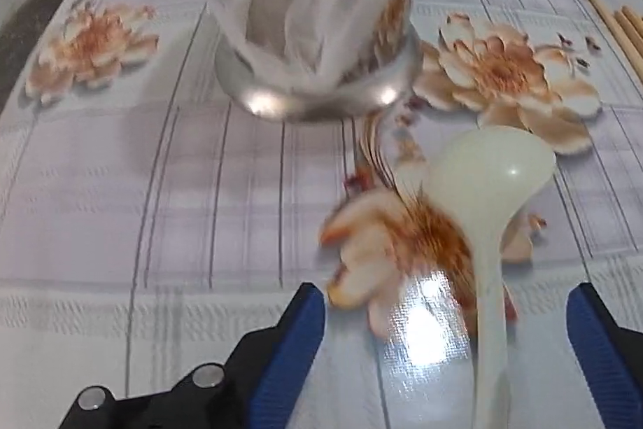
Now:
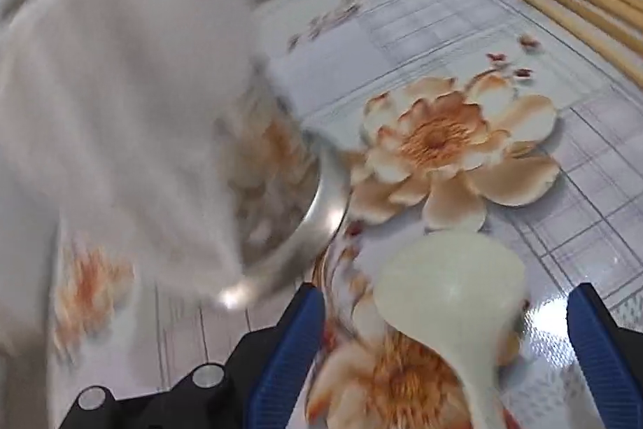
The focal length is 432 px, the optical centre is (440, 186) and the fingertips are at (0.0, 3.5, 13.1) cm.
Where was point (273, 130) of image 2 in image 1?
out of view
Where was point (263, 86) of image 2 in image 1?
out of view
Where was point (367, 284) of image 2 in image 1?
[415, 150]
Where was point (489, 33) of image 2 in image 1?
[563, 20]
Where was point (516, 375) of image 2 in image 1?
[522, 273]
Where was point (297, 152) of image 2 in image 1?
[401, 18]
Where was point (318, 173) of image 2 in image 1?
[403, 45]
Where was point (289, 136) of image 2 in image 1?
[404, 3]
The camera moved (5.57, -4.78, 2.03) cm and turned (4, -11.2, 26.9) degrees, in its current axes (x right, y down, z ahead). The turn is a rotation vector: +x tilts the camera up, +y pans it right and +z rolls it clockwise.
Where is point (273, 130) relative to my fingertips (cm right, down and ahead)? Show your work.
Same point in image 1: out of view, so can't triangulate
Depth ≈ 18.3 cm
Right of the camera ≈ -7.5 cm
Down from the camera ≈ -2.5 cm
From the fingertips = (right, down, depth) - fingertips = (-7.5, -2.5, 18.3) - (0.0, 3.5, 13.1) = (-7.5, -6.0, 5.2) cm
Is that point where the fingertips would close? no
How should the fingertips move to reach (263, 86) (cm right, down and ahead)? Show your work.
Same point in image 1: out of view, so can't triangulate
Depth ≈ 17.9 cm
Right of the camera ≈ -8.0 cm
Down from the camera ≈ -4.5 cm
From the fingertips = (right, down, depth) - fingertips = (-8.0, -4.5, 17.9) - (0.0, 3.5, 13.1) = (-8.0, -8.0, 4.8) cm
Is that point where the fingertips would close? no
